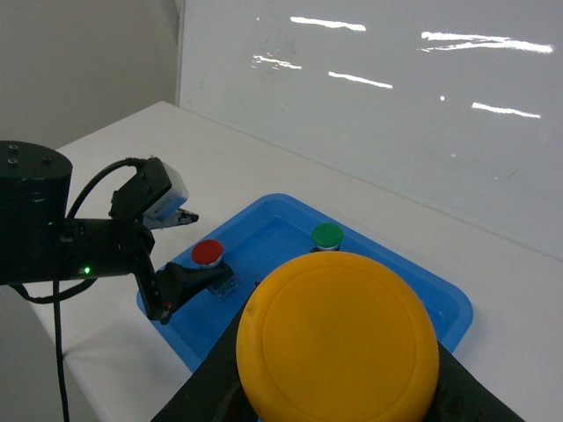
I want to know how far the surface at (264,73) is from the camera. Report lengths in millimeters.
708 mm.
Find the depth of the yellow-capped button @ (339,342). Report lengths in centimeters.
6.6 cm.
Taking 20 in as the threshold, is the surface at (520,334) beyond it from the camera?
No.
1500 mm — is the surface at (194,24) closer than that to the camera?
Yes.
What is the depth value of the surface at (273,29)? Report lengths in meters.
0.666 m.
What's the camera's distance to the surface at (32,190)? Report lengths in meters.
0.235 m.
